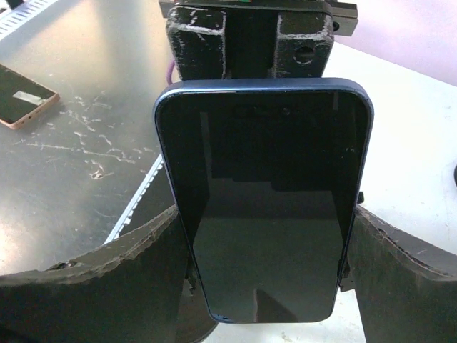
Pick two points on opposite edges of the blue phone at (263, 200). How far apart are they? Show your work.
Physical size ≈ 7.0 cm
Edge pixels: (175, 200), (356, 200)
Apparent size = 356 - 175 = 181 px
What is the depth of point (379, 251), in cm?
10.0
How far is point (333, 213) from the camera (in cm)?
12.2
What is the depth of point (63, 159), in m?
0.416
